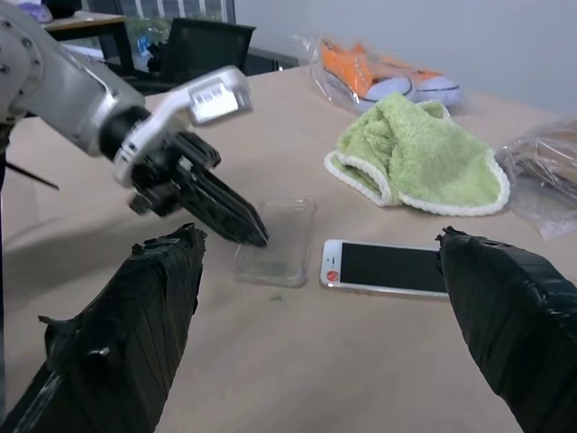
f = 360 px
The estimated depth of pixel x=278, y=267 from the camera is 29.0 centimetres.
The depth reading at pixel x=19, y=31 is 21.0 centimetres.
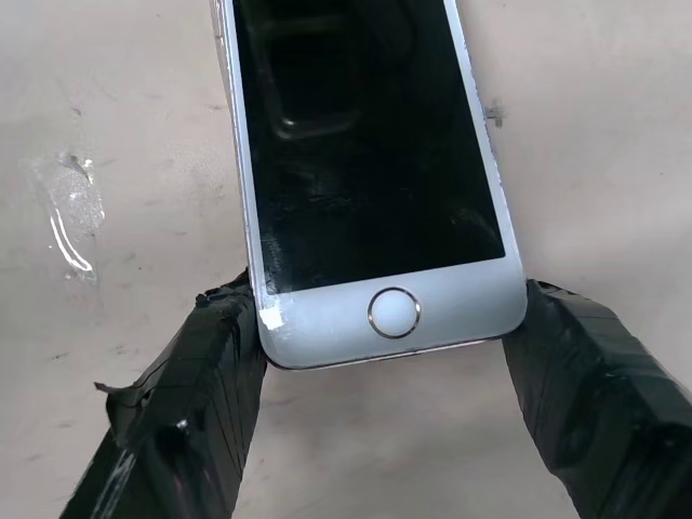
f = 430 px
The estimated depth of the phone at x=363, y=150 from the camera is 9.2 centimetres.
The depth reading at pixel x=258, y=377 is 8.8 centimetres.
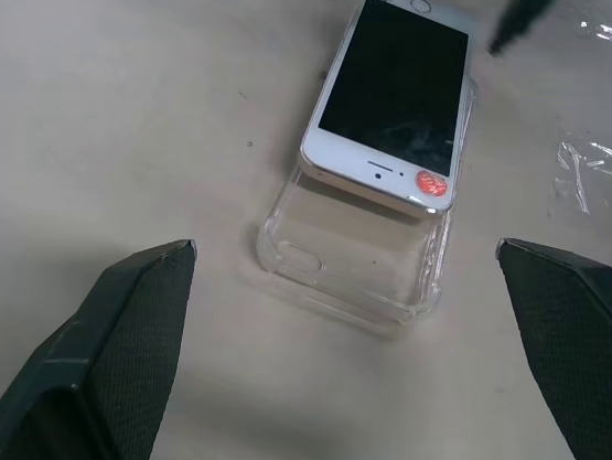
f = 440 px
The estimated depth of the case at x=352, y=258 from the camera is 14.1 centimetres.
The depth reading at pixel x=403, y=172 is 15.2 centimetres.
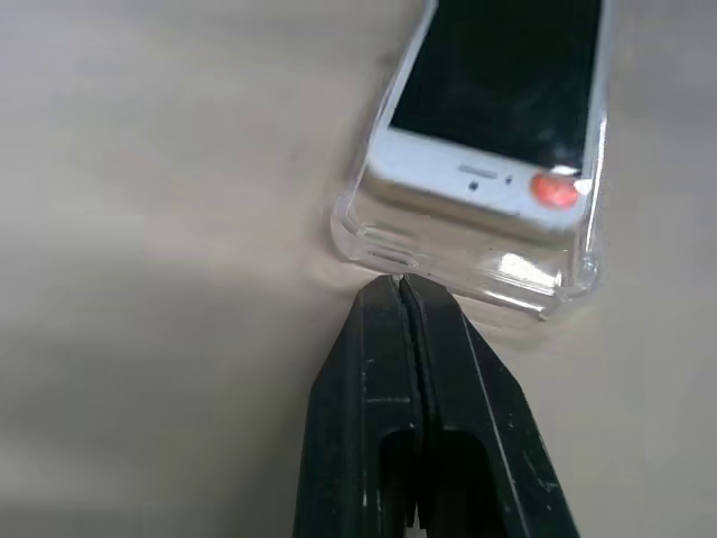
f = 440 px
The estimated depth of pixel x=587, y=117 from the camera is 11.7 centimetres.
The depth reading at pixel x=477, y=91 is 12.3 centimetres.
